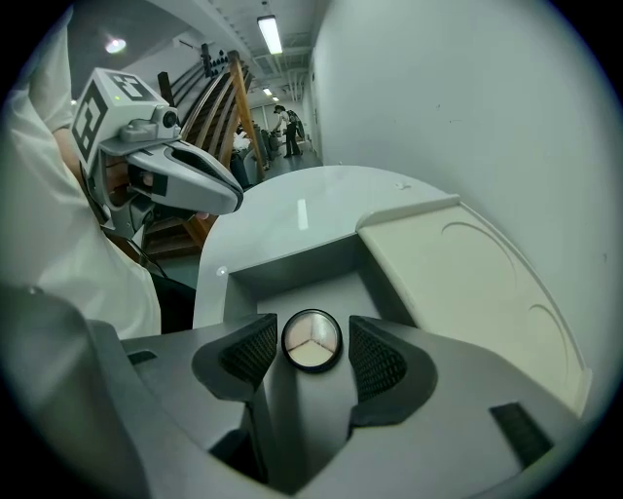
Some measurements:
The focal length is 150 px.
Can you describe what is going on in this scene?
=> A gripper's two dark textured jaws are on either side of a small round item with pale sections, above a grey recess in a white rounded surface. Someone in a white top is on the left beside another gripper-like device carrying black-and-white markers. Behind them, a corridor with a staircase and ceiling lights leads to a person standing in the distance.
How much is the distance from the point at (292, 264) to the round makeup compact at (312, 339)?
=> 6.4 centimetres
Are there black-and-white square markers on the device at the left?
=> Yes, there are.
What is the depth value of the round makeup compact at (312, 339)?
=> 9.5 centimetres
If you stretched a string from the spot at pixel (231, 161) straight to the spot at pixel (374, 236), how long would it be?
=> 227.6 centimetres
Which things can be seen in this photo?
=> A gripper with dark jaws, a small round dark-rimmed item, a white surface with a grey recess, a cream panel, a device with square markers, a staircase, ceiling lights and people.
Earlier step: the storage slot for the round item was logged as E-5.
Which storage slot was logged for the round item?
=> Slot E-5.
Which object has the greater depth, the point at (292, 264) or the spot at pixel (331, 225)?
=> The spot at pixel (331, 225)
